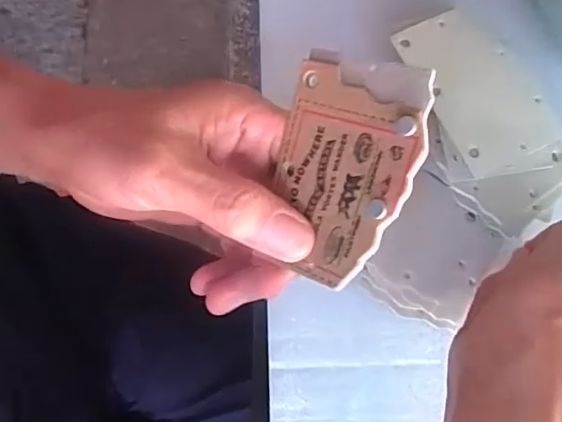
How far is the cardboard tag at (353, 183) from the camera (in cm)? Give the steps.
Edge pixels: (376, 63), (330, 288)
True span ~ 8.5 cm
Span in the image = sqrt((376 - 330)**2 + (288 - 63)**2) = 230 px
Focal length ~ 550 px
Depth = focal length * true span / span in the image = 550 * 8.5 / 230 = 20.3 cm
